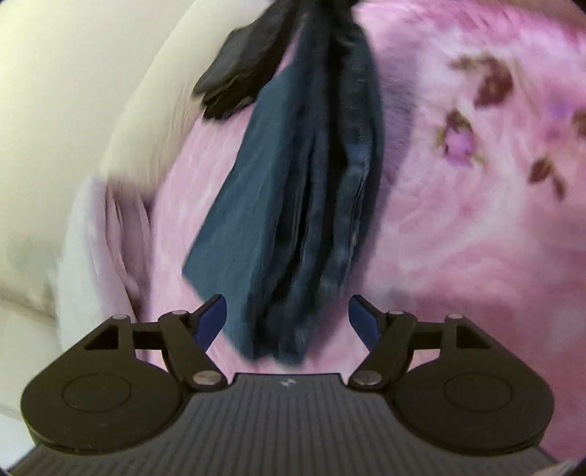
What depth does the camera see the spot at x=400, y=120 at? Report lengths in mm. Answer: 234 millimetres.
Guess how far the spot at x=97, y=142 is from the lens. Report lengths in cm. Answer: 56.8 centimetres.
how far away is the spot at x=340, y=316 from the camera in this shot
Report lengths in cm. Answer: 23.6 centimetres.
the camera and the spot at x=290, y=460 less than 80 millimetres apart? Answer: Yes.
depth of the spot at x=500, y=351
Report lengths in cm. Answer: 6.0 centimetres.
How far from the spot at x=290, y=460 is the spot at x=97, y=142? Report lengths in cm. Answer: 80.4 centimetres.
